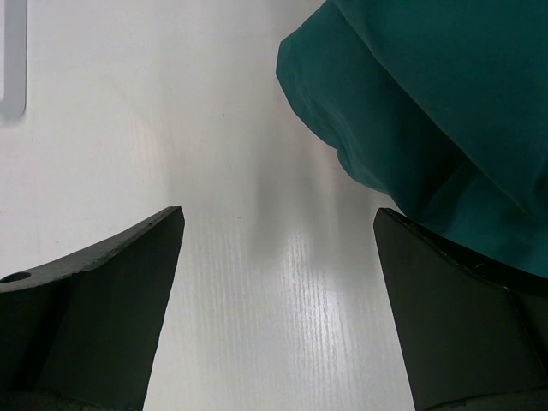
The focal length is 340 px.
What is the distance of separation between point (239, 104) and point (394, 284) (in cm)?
20.3

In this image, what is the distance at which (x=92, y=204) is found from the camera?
0.973 ft

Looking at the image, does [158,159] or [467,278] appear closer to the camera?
[467,278]

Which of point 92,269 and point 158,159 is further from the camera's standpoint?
point 158,159

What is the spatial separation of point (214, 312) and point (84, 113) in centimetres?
21.9

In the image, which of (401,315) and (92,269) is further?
(401,315)

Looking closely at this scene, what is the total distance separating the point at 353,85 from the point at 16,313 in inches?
4.93

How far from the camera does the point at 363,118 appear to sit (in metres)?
0.13

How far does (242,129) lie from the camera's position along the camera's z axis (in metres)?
0.28

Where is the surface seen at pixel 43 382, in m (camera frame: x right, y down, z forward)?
(-0.045, 0.037, 0.061)

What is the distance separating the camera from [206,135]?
0.926 feet

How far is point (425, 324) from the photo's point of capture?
10.1 centimetres

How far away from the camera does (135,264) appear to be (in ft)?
0.33

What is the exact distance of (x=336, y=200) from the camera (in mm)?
261

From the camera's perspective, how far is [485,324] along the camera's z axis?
0.07 meters

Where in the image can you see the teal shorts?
(445,103)

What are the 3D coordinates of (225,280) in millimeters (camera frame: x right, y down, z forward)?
(-43, 72, 273)

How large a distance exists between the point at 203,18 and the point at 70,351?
291mm
